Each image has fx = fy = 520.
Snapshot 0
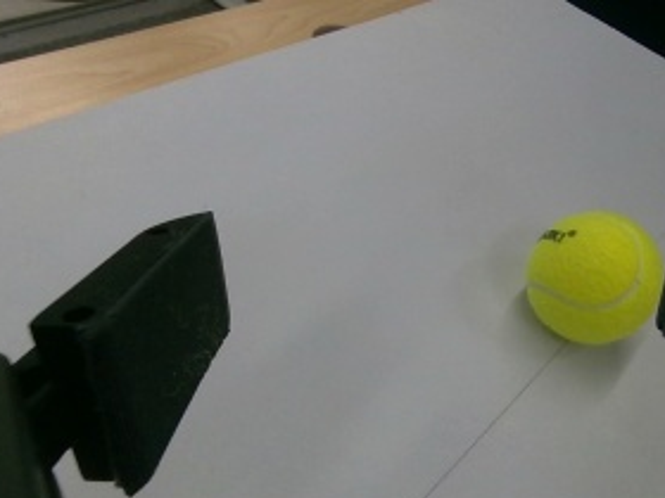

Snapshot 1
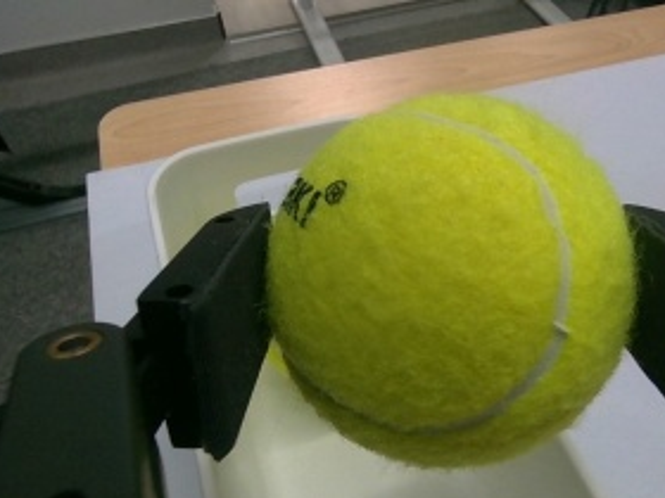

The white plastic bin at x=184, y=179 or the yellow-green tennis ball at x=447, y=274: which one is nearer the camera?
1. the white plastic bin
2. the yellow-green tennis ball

2

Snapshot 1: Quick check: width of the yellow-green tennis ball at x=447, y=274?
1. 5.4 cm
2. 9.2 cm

1

